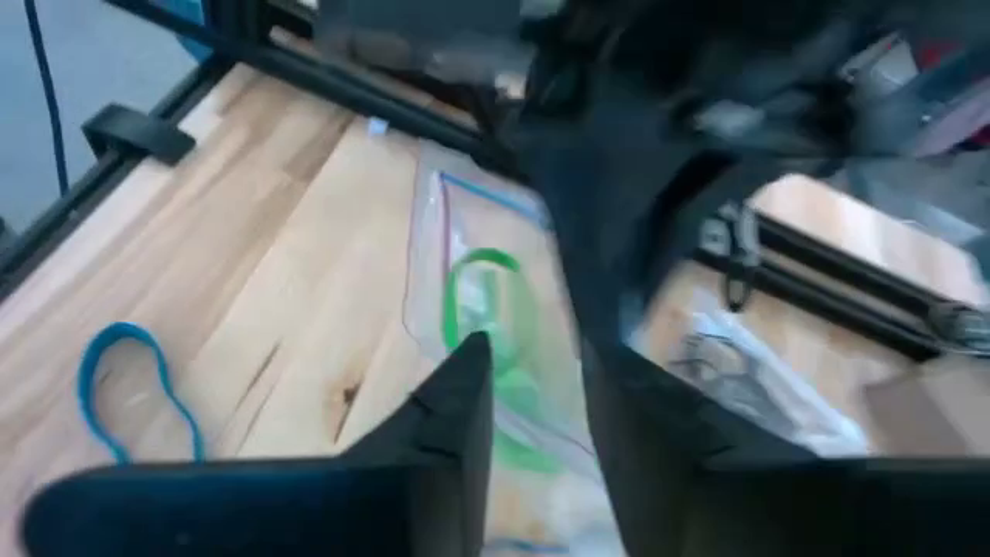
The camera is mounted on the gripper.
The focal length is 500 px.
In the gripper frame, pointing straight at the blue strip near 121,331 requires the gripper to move down.
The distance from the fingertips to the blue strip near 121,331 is 25.7 centimeters.
